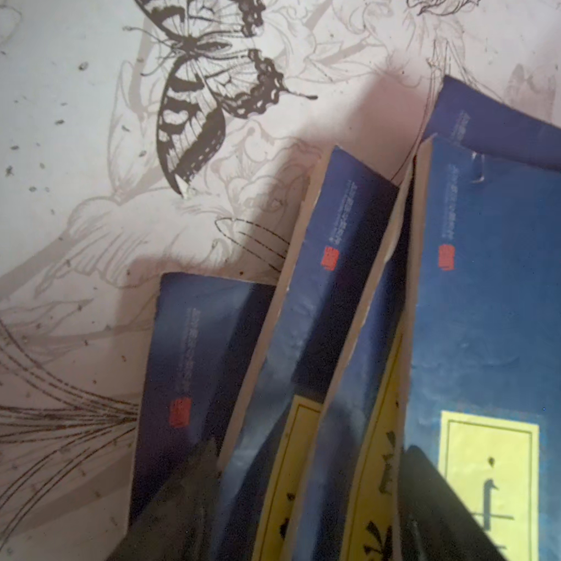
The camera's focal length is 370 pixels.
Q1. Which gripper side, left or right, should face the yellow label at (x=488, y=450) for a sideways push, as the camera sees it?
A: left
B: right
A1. B: right

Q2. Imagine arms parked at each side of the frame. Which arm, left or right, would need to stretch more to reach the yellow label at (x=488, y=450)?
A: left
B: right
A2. A: left

